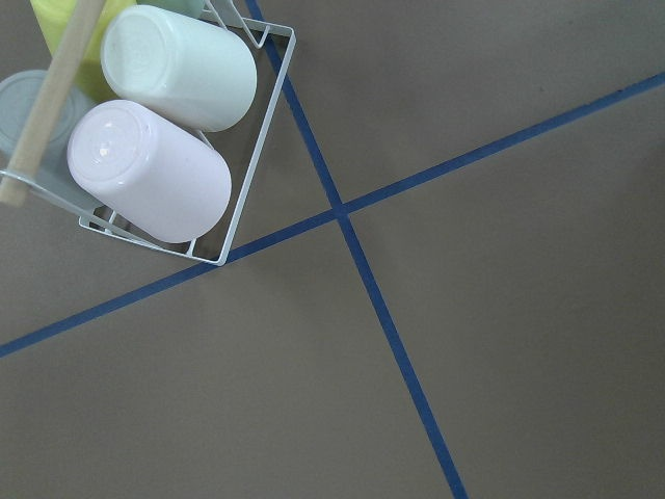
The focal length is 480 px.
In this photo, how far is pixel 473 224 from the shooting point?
0.407 meters

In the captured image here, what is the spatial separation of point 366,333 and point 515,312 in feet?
0.400

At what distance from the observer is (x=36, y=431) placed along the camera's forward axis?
40.4 cm

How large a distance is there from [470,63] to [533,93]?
61 mm

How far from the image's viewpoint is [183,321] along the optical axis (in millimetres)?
411

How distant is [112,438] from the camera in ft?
1.304

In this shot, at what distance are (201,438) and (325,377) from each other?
112 millimetres

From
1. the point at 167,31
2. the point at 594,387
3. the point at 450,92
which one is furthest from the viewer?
the point at 450,92

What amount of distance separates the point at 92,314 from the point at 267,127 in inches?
8.85

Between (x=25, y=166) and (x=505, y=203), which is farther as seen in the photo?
(x=505, y=203)

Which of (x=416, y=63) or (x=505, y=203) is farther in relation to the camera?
(x=416, y=63)

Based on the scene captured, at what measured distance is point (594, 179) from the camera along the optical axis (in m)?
0.406

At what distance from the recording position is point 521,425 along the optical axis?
374mm

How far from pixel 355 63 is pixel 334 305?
0.222 metres

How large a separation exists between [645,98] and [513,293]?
0.683ft

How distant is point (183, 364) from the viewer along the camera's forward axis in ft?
1.327

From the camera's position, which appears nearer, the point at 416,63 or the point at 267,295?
the point at 267,295

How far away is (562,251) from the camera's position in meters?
0.397

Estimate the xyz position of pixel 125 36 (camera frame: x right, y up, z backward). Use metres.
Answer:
(-0.124, 0.128, -0.287)

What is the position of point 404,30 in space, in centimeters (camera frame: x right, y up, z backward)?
(6.6, 20.5, -44.6)

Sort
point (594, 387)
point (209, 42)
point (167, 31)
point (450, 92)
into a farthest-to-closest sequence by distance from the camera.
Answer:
point (450, 92), point (594, 387), point (209, 42), point (167, 31)

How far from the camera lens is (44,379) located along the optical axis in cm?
41.2

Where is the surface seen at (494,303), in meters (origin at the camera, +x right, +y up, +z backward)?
(0.131, -0.041, -0.393)
